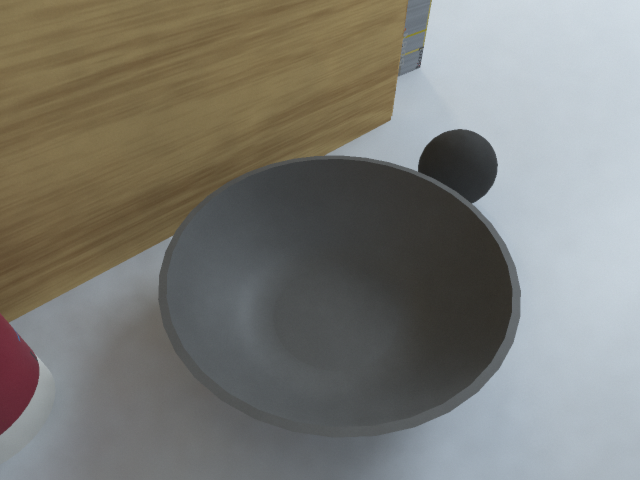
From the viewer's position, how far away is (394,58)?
0.29 metres

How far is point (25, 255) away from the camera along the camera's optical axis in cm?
19.4

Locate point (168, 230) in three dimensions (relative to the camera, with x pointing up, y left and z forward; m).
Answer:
(0.005, 0.081, 0.241)

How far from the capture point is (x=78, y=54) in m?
0.17

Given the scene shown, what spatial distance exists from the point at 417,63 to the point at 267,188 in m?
0.23

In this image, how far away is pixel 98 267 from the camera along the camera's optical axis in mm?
223

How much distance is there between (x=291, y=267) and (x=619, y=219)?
0.621ft

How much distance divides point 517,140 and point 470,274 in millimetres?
160

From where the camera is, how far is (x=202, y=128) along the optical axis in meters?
0.22

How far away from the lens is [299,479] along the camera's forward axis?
16.2 cm

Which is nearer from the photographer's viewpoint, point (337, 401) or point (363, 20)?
point (337, 401)

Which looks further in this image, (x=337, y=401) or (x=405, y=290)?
(x=405, y=290)

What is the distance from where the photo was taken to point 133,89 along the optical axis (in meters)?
0.19

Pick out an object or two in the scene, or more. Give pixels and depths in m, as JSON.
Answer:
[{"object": "ball", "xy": [461, 163], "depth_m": 0.233}]

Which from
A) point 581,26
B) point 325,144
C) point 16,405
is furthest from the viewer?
point 581,26

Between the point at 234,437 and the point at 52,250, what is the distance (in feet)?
0.38

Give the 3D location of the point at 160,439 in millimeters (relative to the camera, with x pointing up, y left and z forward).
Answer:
(-75, 60, 171)

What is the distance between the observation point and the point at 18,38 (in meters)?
0.15
